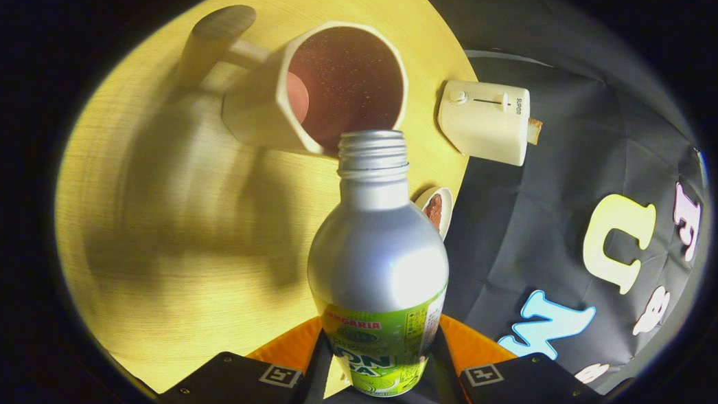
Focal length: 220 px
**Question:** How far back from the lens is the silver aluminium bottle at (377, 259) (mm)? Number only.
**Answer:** 75

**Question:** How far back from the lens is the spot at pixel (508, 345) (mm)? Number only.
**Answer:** 453

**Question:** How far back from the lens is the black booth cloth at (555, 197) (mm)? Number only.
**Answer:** 488

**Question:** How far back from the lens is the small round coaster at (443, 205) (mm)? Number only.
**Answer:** 480

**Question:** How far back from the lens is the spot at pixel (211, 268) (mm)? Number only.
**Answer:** 191

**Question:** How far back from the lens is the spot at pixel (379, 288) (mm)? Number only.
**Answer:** 73

